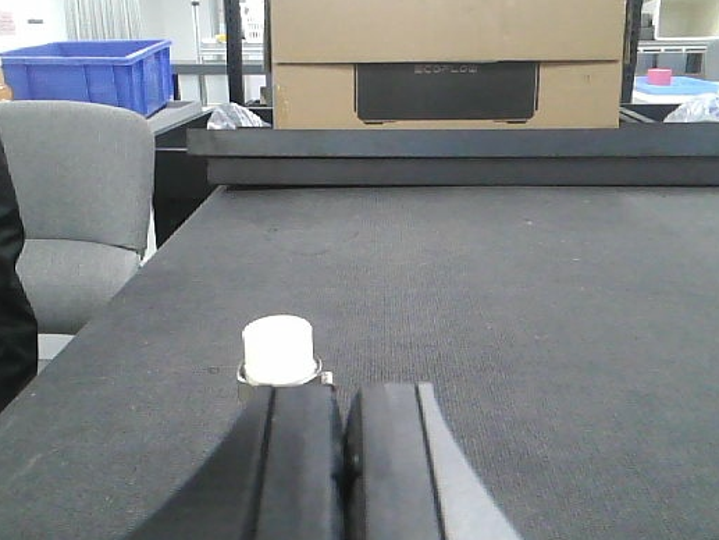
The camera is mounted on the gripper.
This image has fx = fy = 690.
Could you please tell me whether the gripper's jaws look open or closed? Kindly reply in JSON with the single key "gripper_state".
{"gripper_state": "closed"}
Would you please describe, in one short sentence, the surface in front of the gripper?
It is a flat, dark grey tabletop.
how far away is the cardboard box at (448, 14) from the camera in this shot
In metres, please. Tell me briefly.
0.902 meters or so.
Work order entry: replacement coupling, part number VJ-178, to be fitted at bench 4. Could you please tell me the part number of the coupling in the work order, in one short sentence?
The coupling's part number is VJ-178.
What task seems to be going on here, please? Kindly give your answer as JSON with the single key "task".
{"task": "possibly approaching a small white-topped object to pick it up"}
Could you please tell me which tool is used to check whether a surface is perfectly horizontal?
A spirit level
